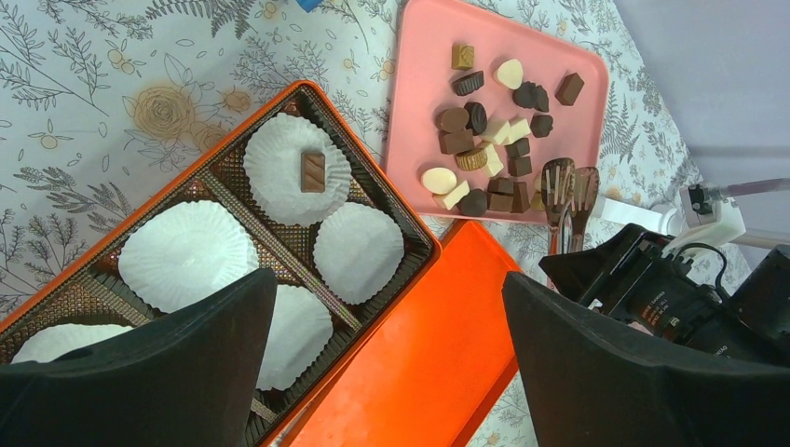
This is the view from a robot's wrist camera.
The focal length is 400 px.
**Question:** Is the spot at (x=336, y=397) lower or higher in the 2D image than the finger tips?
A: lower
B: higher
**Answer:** A

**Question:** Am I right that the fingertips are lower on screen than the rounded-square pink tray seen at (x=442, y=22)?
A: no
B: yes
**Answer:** B

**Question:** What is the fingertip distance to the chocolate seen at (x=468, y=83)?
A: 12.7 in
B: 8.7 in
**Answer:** A

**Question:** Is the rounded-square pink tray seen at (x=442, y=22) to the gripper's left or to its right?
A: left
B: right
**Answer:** B

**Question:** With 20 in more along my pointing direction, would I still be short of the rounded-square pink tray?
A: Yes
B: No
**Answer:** B

